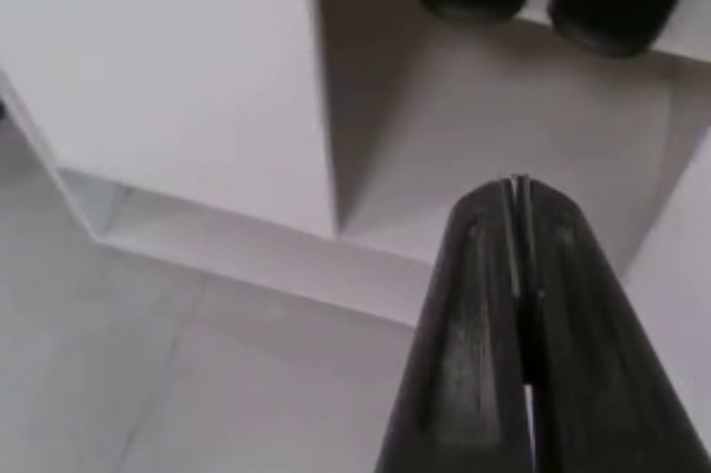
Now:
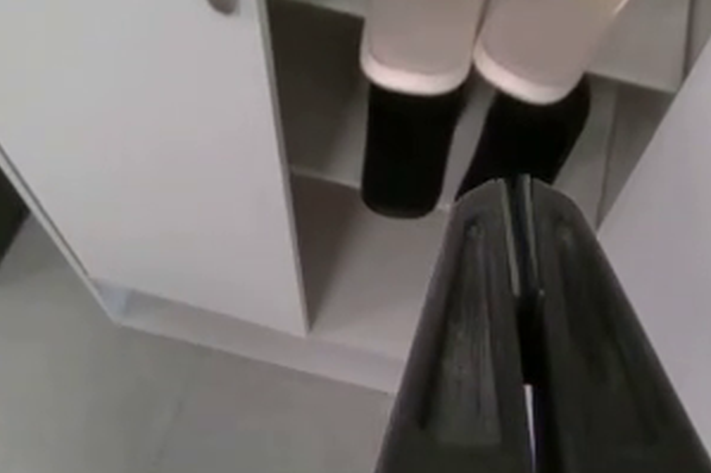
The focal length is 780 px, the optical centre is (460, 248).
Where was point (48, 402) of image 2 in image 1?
[11, 333]
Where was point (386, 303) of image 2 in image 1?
[427, 208]
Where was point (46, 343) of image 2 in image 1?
[13, 264]
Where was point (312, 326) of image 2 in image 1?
[343, 228]
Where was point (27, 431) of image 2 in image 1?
out of view
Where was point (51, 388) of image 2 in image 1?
[15, 316]
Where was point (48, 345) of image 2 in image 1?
[16, 267]
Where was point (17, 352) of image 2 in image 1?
out of view
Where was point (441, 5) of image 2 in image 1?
out of view
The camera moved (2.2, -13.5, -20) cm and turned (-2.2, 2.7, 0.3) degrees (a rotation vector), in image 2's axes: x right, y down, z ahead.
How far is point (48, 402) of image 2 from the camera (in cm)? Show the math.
Same point in image 1: (11, 333)
Lens distortion: small
Without the rotation = (11, 333) rotated by (2.2, -2.7, -0.3) degrees = (-37, 307)
Shift in y = 307 - 402 = -95 px
Pixels from centre = 307 - 248 = 59 px
Depth = (focal length * move down - pixels from centre * move ahead) / shift = (780 * (-13.5) - 59 * (-20)) / (-95) = (-10530 - (-1180)) / (-95) = -9350 / (-95) = 98.4 cm
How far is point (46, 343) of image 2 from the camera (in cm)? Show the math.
Same point in image 1: (13, 264)
Lens distortion: small
Without the rotation = (13, 264) rotated by (2.2, -2.7, -0.3) degrees = (-37, 237)
Shift in y = 237 - 343 = -106 px
Pixels from centre = 237 - 248 = -11 px
Depth = (focal length * move down - pixels from centre * move ahead) / shift = (780 * (-13.5) - (-11) * (-20)) / (-106) = (-10530 - 220) / (-106) = -10750 / (-106) = 101.4 cm
